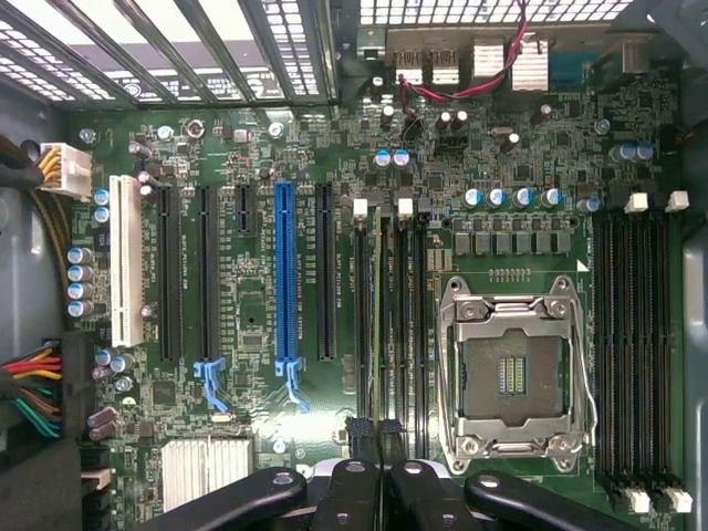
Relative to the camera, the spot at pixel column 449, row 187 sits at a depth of twenty-three centimetres.
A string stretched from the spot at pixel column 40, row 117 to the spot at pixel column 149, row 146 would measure five centimetres.
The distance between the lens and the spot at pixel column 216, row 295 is twenty-three centimetres.
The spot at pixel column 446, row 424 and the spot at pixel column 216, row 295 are fourteen centimetres apart.
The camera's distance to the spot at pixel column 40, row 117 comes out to twenty-two centimetres.
